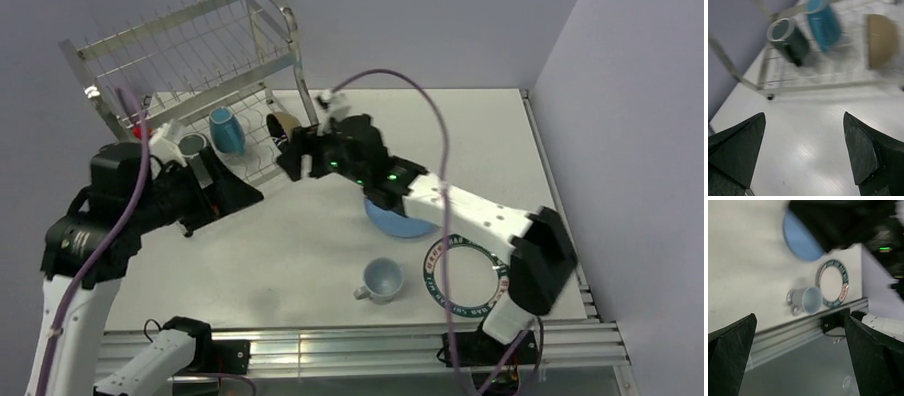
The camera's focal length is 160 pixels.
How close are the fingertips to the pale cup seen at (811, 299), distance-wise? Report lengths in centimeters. Approx. 37.3 centimetres
